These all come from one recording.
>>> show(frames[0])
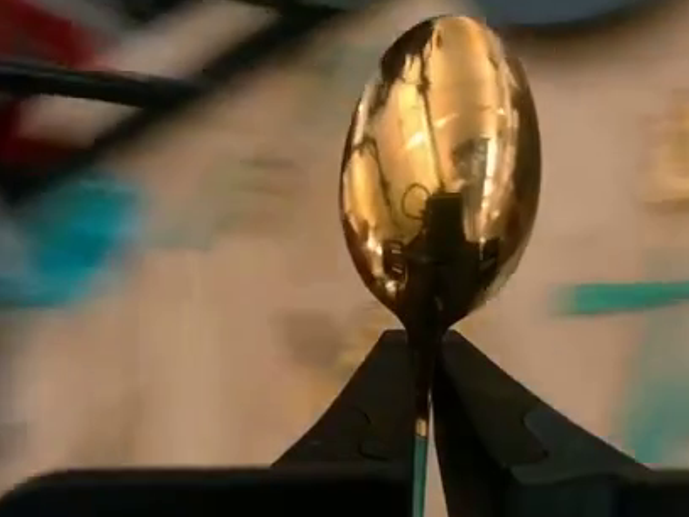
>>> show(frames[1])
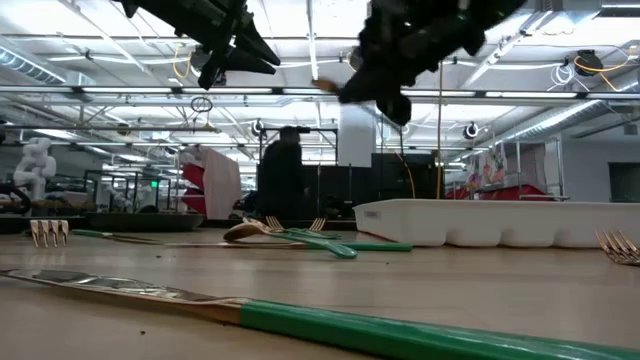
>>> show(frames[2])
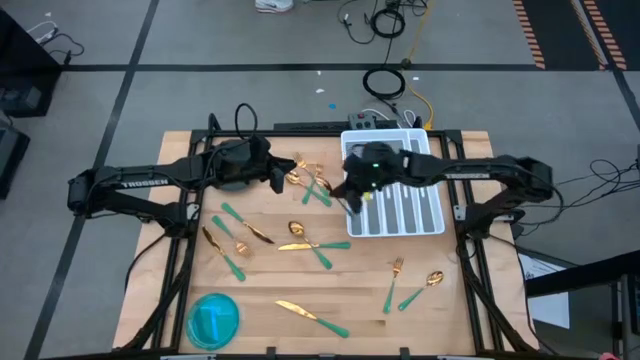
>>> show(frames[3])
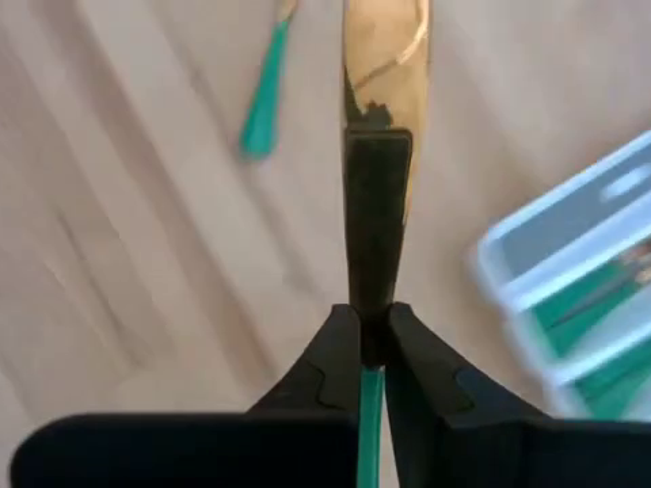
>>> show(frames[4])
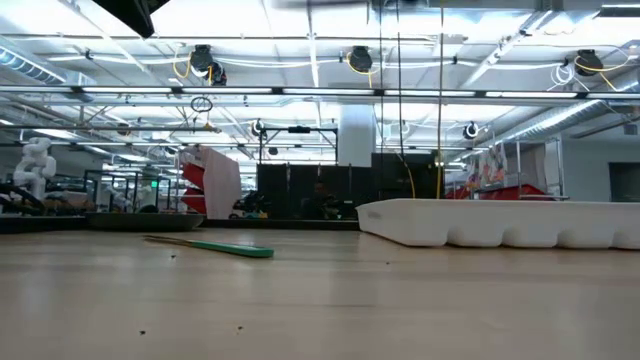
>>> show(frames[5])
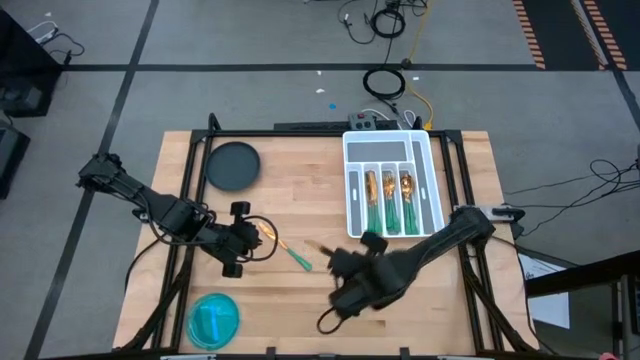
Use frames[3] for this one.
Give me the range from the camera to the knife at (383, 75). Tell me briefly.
Depth: 6.9 centimetres.

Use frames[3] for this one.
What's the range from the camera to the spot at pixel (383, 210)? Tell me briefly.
It's 8.2 centimetres away.

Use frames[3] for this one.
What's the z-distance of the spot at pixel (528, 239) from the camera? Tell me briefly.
31.9 centimetres from the camera.

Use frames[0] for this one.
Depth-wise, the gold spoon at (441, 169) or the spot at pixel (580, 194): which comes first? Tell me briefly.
Closer: the gold spoon at (441, 169)

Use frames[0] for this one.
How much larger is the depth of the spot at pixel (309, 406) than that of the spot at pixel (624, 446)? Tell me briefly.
Roughly 9.6 centimetres.

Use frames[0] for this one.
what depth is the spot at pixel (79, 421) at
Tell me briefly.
Close to 44.2 centimetres.

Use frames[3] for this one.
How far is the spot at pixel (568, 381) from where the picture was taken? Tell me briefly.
It's roughly 31.2 centimetres from the lens.

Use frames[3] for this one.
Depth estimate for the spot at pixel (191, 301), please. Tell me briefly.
The depth is 27.9 centimetres.

